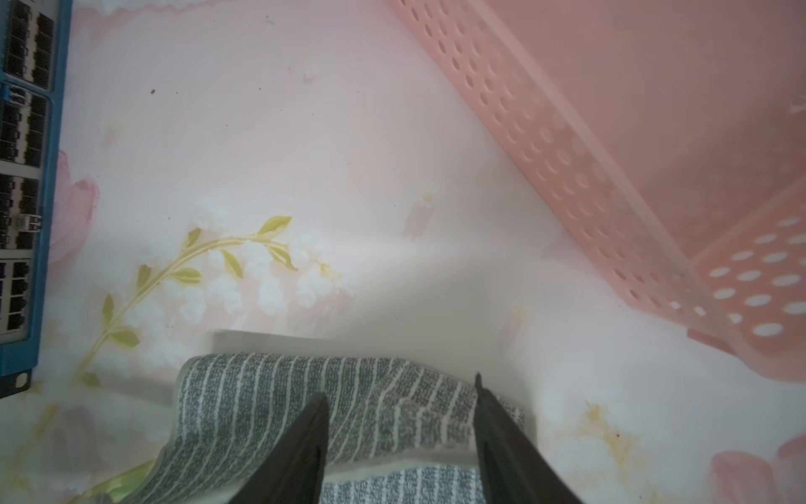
I'm trying to aim at the pink basket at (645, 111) — tell me the sideways and up/down shift.
A: right 16.7 centimetres, up 8.0 centimetres
B: left 16.7 centimetres, down 8.0 centimetres
C: right 16.7 centimetres, down 8.0 centimetres
D: left 16.7 centimetres, up 8.0 centimetres
A
After going 30 centimetres forward, am I still short of the pink basket?
A: Yes
B: No
B
